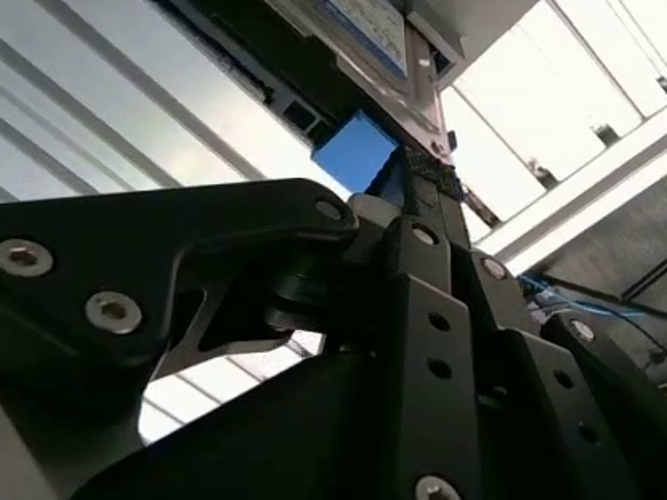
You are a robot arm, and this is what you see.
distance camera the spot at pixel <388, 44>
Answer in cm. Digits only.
21.6
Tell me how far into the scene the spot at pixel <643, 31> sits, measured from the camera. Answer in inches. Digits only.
11.9
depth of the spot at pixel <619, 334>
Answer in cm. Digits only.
143.2
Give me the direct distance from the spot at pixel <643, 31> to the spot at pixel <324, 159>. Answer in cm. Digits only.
21.7
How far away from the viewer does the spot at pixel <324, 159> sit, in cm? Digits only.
17.8
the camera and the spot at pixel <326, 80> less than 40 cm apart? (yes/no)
yes
